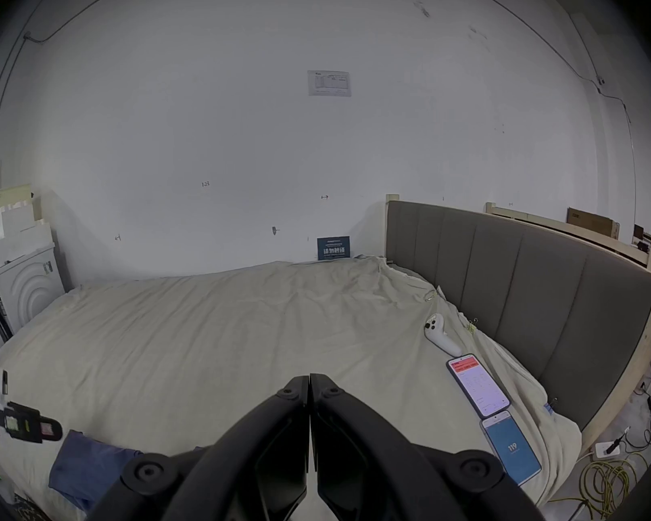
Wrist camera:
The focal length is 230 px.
### Tell me the distance between the camera and the spot at column 119, row 306. Roughly is fine. Write numbers in words.
Six hundred eighty-six millimetres

### Please give distance of the spot at column 272, row 319 from the spot at column 344, row 148. Roughly is fine. Write numbers in words.
Nine hundred twenty-five millimetres

### Calculate the distance from the spot at column 210, row 137 to the spot at column 164, row 319. Roughly is fine. Write numbers in words.
Nine hundred one millimetres

### quick q: the spot at column 272, row 319 under 2000 millimetres from the cam?
Yes

### Distance between the spot at column 392, row 250 and the spot at column 119, row 306 please
Roughly is fine. Write numbers in words.
One thousand two hundred sixty-seven millimetres

### Of the spot at column 164, row 319 and the spot at column 392, row 250, which sits deeper in the scene?
The spot at column 392, row 250

